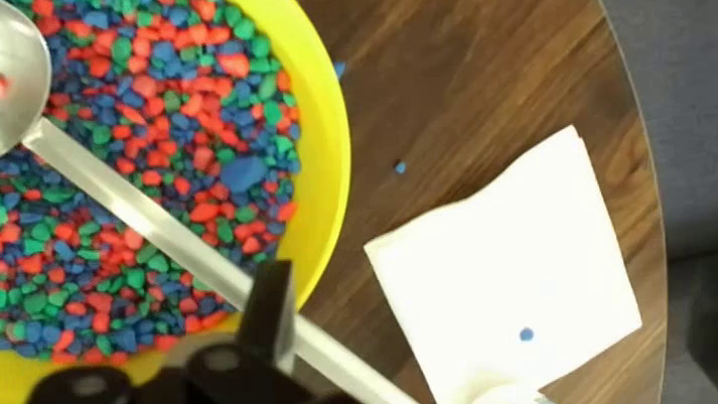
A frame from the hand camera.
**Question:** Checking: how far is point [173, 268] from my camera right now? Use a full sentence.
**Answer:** The camera sees point [173, 268] at a depth of 27.7 cm.

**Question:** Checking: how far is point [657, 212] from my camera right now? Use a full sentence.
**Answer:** The camera sees point [657, 212] at a depth of 39.7 cm.

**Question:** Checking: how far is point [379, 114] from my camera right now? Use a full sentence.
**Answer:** The camera sees point [379, 114] at a depth of 33.7 cm.

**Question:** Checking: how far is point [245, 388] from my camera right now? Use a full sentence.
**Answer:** The camera sees point [245, 388] at a depth of 10.7 cm.

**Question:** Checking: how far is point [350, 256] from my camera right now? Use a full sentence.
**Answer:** The camera sees point [350, 256] at a depth of 34.6 cm.

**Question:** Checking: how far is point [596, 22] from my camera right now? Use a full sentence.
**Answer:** The camera sees point [596, 22] at a depth of 36.1 cm.

